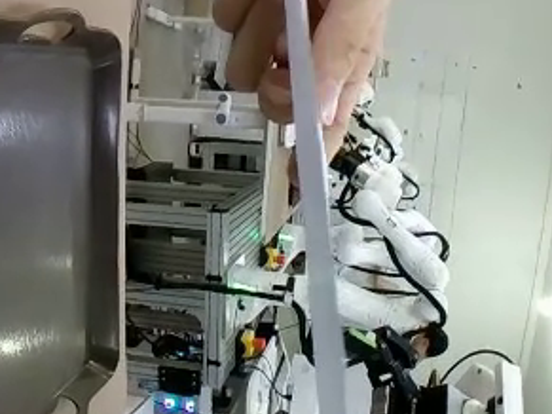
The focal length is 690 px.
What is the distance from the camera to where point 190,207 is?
85.66 inches

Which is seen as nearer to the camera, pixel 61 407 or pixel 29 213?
pixel 29 213

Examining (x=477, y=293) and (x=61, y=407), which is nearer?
(x=61, y=407)

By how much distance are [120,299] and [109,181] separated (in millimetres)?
145

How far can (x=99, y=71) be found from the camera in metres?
0.712

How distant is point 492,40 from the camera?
183.50 inches

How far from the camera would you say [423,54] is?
474.2 centimetres

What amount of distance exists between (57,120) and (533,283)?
4.893 metres

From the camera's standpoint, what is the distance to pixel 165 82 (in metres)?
3.507

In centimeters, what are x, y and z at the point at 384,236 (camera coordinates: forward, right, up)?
(220.0, 34.9, -9.3)

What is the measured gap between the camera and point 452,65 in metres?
4.737

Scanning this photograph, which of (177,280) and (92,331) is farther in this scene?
(177,280)

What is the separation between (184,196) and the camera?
2.365m

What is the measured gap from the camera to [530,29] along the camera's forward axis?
460.0 cm

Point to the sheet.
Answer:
[310, 169]

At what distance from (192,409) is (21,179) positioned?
7.966 feet

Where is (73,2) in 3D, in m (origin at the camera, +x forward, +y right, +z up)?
(0.653, -0.204, 0.208)

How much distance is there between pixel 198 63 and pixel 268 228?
209.6 cm
